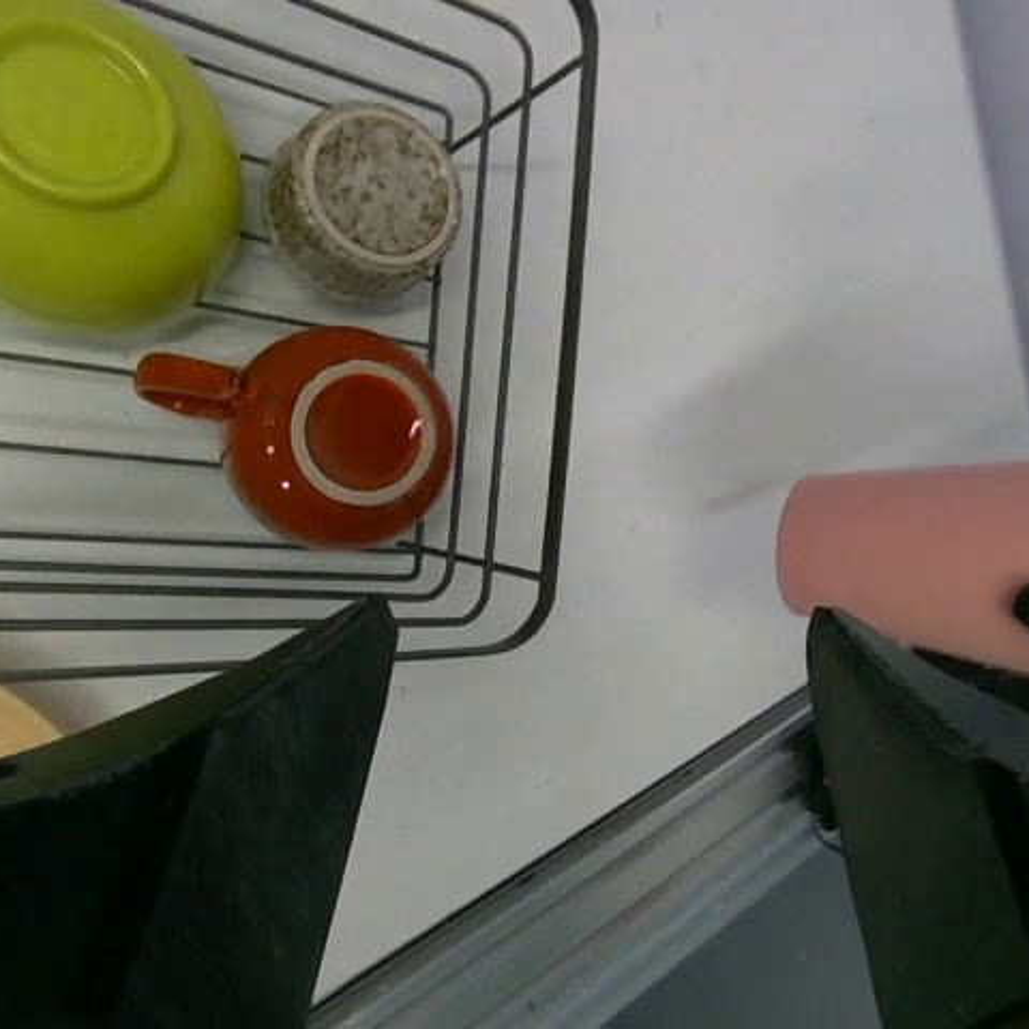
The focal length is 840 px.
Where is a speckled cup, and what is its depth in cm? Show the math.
Pixel: (361, 194)
Opposite edges: (296, 268), (429, 135)
Size in the image = sqrt((429 - 296)^2 + (268 - 135)^2) = 188 px
True size: about 7.3 cm
Distance from the camera = focal length * true size / size in the image = 840 * 7.3 / 188 = 32.6 cm
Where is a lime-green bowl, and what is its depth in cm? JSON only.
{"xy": [93, 159], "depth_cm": 24.8}
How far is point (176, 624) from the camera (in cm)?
33.1
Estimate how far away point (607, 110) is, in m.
0.447
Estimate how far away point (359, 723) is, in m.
0.134
